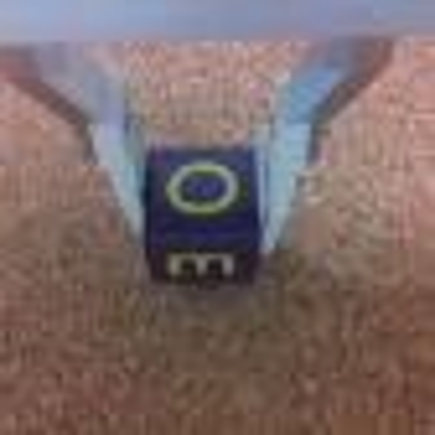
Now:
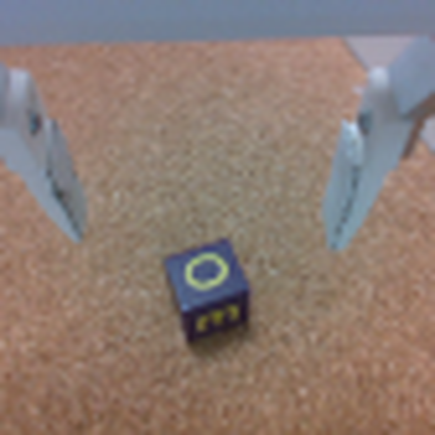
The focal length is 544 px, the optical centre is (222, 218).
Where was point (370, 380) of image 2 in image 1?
[424, 396]
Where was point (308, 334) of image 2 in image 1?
[341, 301]
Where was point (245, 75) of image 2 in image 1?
out of view
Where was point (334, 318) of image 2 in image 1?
[389, 285]
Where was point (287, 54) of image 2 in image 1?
out of view
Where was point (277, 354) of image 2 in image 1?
[285, 322]
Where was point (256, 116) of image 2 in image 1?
out of view
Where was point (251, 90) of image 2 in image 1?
out of view
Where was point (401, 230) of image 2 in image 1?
out of view
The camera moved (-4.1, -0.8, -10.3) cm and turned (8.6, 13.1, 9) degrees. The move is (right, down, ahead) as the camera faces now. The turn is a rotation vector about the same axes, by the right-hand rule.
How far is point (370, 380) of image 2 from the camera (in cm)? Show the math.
Match in image 1: (424, 396)
Lens distortion: small
With the camera's turn undone = (424, 396) rotated by (-8.6, -13.1, -9) degrees = (330, 452)
Shift in y = 452 - 380 = 72 px
Pixels from centre = 452 - 218 = 234 px
Depth = (focal length * move down - pixels from centre * move ahead) / shift = (544 * (-0.8) - 234 * (-10.3)) / 72 = (-435.2 - (-2410.2)) / 72 = 1975 / 72 = 27.4 cm
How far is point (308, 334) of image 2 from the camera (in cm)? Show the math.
Match in image 1: (341, 301)
Lens distortion: small
With the camera's turn undone = (341, 301) rotated by (-8.6, -13.1, -9) degrees = (235, 373)
Shift in x = 235 - 308 = -73 px
Pixels from centre = 235 - 222 = 13 px
Depth = (focal length * move right - pixels from centre * move ahead) / shift = (544 * (-4.1) - 13 * (-10.3)) / (-73) = (-2230.4 - (-133.9)) / (-73) = -2096.5 / (-73) = 28.7 cm
